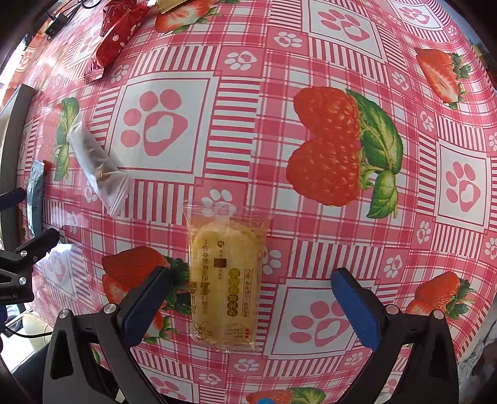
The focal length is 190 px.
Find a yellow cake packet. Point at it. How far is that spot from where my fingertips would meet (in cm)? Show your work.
Where the fingertips would meet: at (251, 265), depth ≈ 12.9 cm
Yellow cake packet: at (226, 244), depth ≈ 10.8 cm
Forward = object depth - fingertip depth = 10.8 - 12.9 = -2.1 cm
Right of the fingertips ≈ -1.4 cm
Down from the fingertips ≈ -1.8 cm
Straight-line distance = √(forward² + right² + down²) = √((-2.1)² + (-1.4)² + (-1.8)²) = 3.1 cm
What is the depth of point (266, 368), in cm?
15.1
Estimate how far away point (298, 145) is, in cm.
12.5
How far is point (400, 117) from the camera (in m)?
0.12
